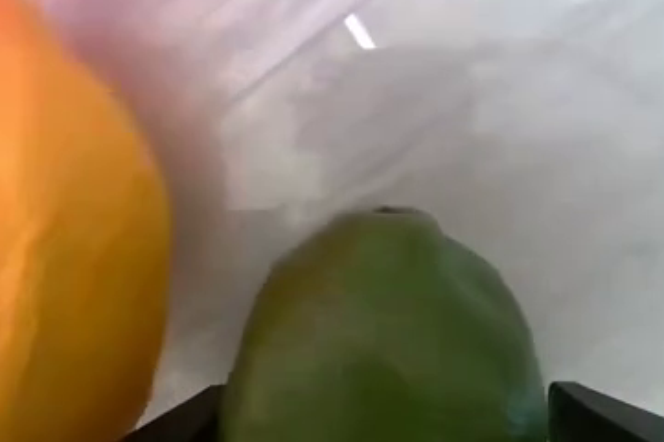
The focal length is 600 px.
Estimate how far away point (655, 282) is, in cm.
10.7
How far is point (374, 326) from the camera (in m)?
0.076
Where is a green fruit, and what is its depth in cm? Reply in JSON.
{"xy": [387, 413], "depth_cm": 7.5}
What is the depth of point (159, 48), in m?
0.101
